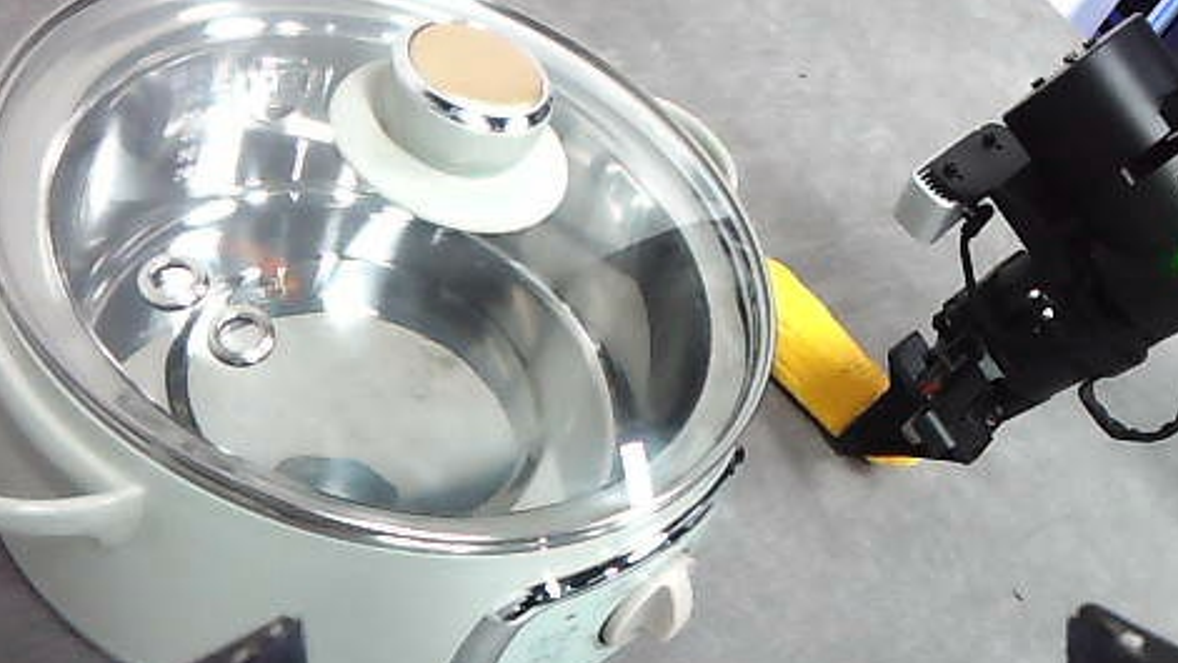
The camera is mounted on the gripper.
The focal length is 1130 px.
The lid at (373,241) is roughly 235 millimetres across.
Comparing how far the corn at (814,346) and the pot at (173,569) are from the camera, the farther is the corn.
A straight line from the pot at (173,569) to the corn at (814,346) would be 332 millimetres long.
